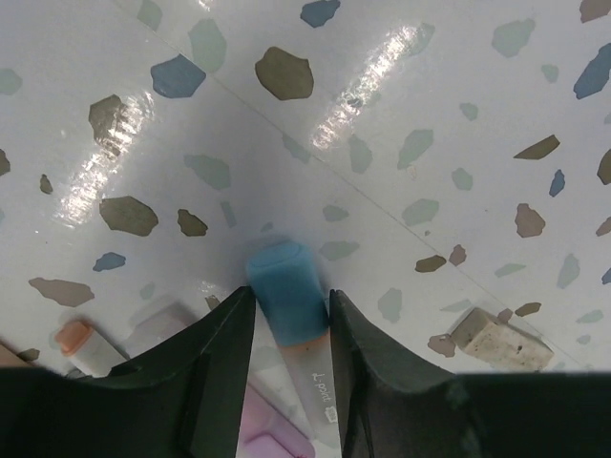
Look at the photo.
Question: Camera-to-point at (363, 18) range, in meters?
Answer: roughly 0.11 m

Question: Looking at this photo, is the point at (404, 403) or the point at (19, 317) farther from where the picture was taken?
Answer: the point at (19, 317)

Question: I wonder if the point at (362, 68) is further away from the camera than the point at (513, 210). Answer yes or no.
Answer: no

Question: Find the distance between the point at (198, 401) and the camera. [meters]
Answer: roughly 0.07 m

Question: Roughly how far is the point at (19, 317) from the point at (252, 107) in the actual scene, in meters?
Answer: roughly 0.12 m

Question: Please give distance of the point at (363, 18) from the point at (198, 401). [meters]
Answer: roughly 0.11 m

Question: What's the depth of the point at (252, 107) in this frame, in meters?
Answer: roughly 0.12 m

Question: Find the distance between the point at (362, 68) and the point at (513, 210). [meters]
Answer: roughly 0.09 m

